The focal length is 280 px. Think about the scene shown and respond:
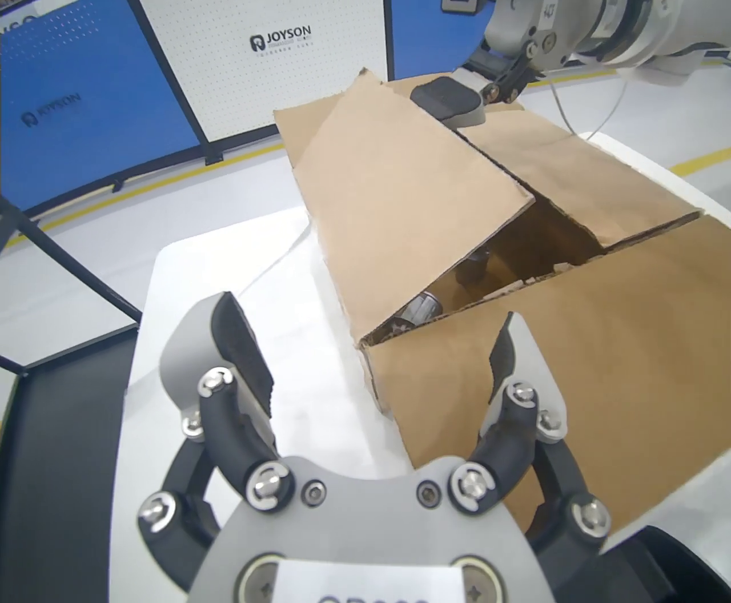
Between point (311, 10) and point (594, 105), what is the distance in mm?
2212

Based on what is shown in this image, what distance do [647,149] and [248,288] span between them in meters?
2.497

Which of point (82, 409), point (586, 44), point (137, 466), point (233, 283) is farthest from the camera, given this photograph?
point (82, 409)

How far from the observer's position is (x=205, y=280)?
434 mm

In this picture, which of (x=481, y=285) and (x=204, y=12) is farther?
(x=204, y=12)

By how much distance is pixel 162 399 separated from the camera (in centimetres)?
32.4

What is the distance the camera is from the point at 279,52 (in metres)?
1.699

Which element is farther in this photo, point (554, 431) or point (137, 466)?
point (137, 466)

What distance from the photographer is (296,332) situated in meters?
0.365

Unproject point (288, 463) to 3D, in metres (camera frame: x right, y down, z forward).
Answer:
(-0.019, 0.037, 0.061)

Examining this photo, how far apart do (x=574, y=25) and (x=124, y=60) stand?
7.749 feet

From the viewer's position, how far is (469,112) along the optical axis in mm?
171

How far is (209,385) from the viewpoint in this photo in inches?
2.86

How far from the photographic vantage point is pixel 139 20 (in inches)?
51.83

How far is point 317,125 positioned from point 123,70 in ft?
7.021

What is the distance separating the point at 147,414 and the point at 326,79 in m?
2.372

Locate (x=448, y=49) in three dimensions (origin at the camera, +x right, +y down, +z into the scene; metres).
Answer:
(0.596, -1.998, 2.047)

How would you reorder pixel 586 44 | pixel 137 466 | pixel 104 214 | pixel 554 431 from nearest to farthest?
1. pixel 554 431
2. pixel 586 44
3. pixel 137 466
4. pixel 104 214

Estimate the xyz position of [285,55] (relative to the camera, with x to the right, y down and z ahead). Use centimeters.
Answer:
(-58.1, -163.6, 172.0)

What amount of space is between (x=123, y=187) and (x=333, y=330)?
2.550 meters

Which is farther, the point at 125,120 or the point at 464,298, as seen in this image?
the point at 125,120

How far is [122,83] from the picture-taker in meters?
1.484

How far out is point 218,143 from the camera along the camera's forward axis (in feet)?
6.353
